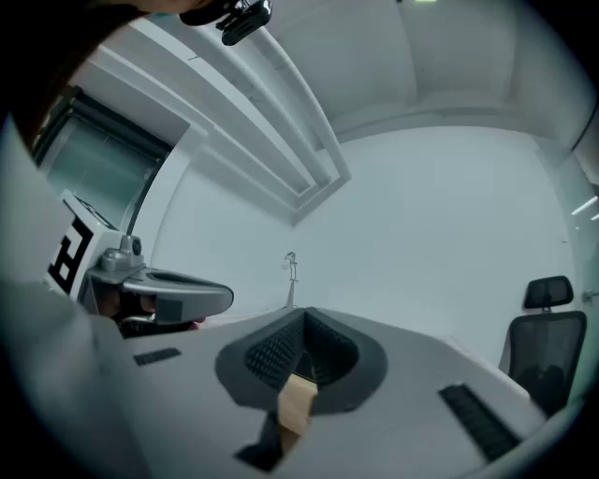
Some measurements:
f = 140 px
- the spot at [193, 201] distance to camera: 62.0 cm
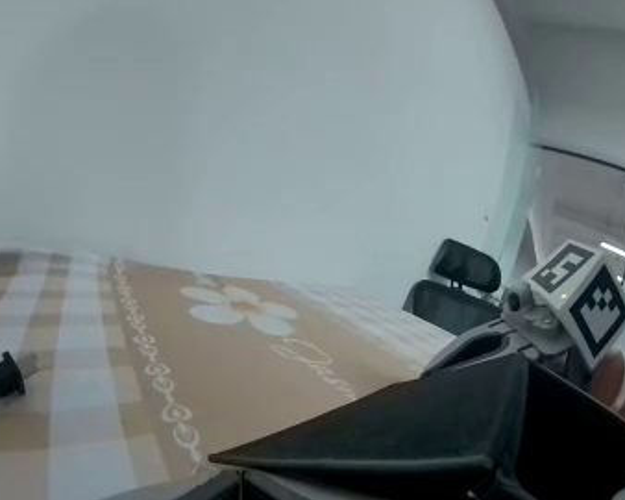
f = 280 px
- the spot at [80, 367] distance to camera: 14.0 cm
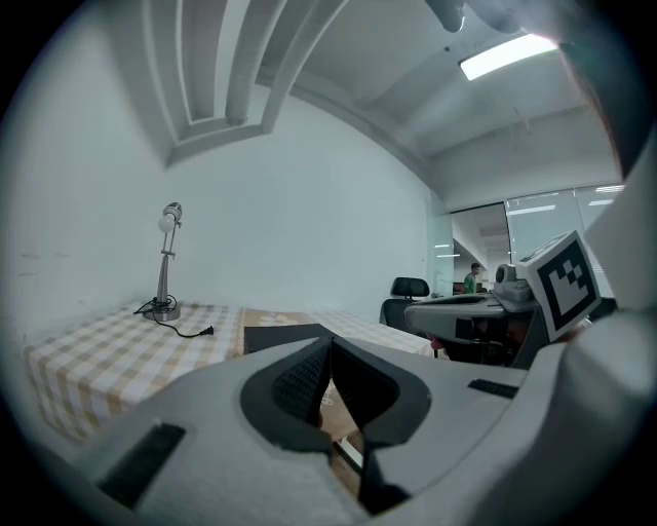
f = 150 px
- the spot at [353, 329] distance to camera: 67.2 cm
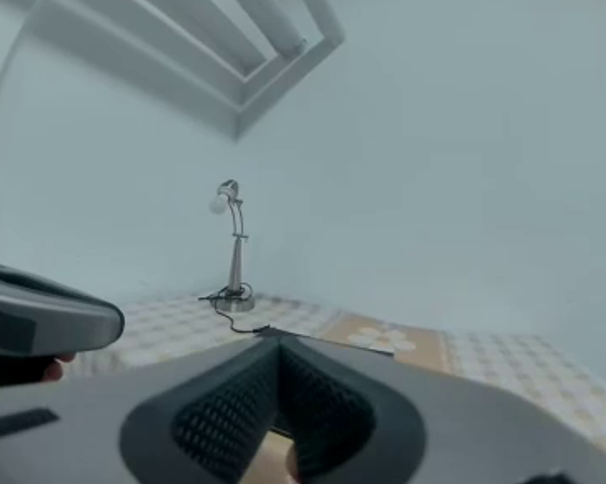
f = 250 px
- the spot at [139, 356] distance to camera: 40.0 cm
